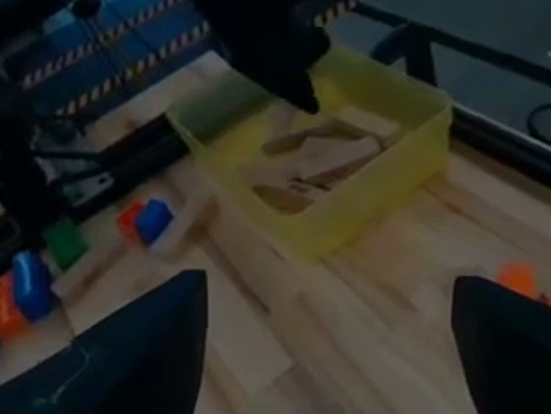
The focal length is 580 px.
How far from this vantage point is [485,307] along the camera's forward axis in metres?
0.093

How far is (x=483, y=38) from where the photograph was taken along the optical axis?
2174 mm

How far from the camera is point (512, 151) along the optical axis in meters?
0.505

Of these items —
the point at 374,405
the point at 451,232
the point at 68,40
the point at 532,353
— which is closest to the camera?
the point at 532,353

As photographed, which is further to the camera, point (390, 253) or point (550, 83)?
point (550, 83)

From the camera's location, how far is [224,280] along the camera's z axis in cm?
51.8

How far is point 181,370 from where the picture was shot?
0.088 meters

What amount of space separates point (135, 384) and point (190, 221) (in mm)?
502

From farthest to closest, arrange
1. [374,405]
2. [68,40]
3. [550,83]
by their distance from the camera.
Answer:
[550,83]
[68,40]
[374,405]

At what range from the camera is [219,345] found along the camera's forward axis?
47.2cm

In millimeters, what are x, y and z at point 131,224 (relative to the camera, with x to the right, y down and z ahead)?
(-141, 18, 575)

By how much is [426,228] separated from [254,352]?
6.88 inches

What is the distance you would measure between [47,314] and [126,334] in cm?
52.2

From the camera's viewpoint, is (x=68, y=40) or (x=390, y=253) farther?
(x=68, y=40)

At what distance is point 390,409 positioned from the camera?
1.288 ft

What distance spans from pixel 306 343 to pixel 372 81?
0.909 ft

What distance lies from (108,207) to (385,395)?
37.9cm

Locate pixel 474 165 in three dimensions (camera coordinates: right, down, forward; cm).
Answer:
(18.0, -3.7, 52.2)

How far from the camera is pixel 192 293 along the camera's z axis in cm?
9.5

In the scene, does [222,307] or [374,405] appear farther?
[222,307]

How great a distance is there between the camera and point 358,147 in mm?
542

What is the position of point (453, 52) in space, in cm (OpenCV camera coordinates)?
(66.6, -57.5, 215.8)

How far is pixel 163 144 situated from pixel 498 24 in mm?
1933
